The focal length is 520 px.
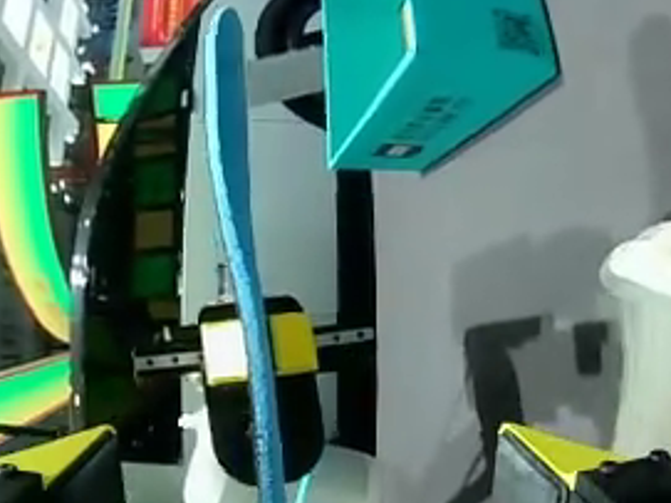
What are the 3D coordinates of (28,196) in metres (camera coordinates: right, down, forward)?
(-3.939, -0.704, 5.916)

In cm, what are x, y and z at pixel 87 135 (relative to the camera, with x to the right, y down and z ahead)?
(-325.5, -154.5, 627.4)

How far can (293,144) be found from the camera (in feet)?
8.98

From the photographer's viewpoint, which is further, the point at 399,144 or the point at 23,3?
the point at 23,3

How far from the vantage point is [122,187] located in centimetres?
261.8

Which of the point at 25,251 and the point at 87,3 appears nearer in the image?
the point at 25,251

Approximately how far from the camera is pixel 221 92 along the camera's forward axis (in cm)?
18.1

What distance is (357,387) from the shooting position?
2.67 meters

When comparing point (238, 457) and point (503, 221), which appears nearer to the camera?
point (238, 457)

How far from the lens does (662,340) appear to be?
0.22m

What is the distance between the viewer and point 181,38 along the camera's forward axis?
263.3cm

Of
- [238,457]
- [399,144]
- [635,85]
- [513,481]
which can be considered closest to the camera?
[513,481]

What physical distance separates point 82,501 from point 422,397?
28.48 inches

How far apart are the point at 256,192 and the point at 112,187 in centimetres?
76.5

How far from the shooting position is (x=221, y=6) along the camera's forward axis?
268.1 centimetres

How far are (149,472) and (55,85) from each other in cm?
600.2

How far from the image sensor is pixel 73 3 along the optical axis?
6389mm

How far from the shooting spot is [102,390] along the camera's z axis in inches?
98.98

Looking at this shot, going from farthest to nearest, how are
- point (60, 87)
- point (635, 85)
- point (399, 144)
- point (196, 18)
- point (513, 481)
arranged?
point (60, 87) → point (196, 18) → point (399, 144) → point (635, 85) → point (513, 481)

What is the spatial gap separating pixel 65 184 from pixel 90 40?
7.253 feet

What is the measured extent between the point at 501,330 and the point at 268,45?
8.306 feet

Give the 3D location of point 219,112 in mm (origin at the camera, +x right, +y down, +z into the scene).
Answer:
(-41, -49, 178)

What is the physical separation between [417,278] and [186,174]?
2.01 metres
